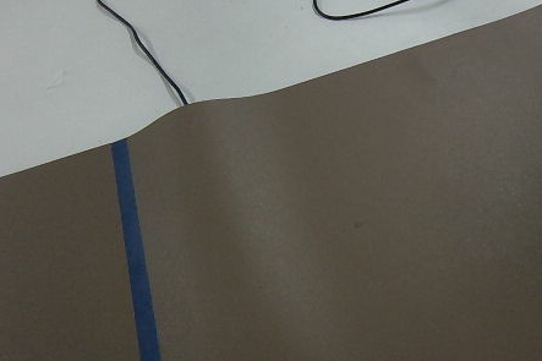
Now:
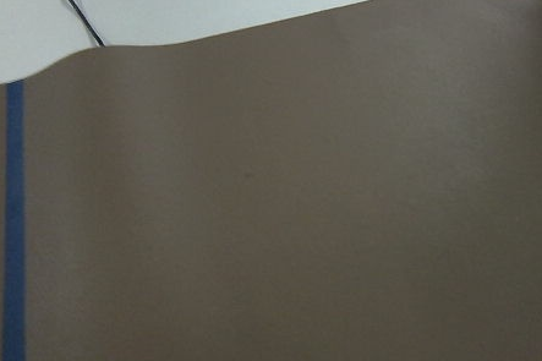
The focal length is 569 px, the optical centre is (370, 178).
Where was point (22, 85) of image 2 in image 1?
[126, 144]
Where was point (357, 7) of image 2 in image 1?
[439, 44]
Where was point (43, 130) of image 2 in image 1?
[151, 188]
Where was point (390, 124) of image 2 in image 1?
[489, 162]
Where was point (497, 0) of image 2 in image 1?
out of view
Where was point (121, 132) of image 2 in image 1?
[226, 186]
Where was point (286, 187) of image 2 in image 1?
[394, 233]
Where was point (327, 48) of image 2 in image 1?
[414, 88]
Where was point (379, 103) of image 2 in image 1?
[475, 141]
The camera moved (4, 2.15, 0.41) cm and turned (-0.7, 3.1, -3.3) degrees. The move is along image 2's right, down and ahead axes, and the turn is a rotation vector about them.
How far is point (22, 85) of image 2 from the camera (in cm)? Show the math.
In image 1: (126, 144)
Lens distortion: small
Corrected for the turn = (126, 144) rotated by (0.7, -3.1, 3.3) degrees = (91, 121)
Shift in x = 91 - 22 = 69 px
Pixels from centre = 91 - 370 = -279 px
Depth = (focal length * move right - pixels from centre * move ahead) / shift = (569 * 4 - (-279) * 0.41) / 69 = (2276 - (-114.39)) / 69 = 2390.39 / 69 = 34.6 cm
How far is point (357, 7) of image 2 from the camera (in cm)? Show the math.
In image 1: (439, 44)
Lens distortion: small
Corrected for the turn = (439, 44) rotated by (0.7, -3.1, 3.3) degrees = (416, 41)
Shift in x = 416 - 357 = 59 px
Pixels from centre = 416 - 370 = 46 px
Depth = (focal length * move right - pixels from centre * move ahead) / shift = (569 * 4 - 46 * 0.41) / 59 = (2276 - 18.86) / 59 = 2257.14 / 59 = 38.3 cm
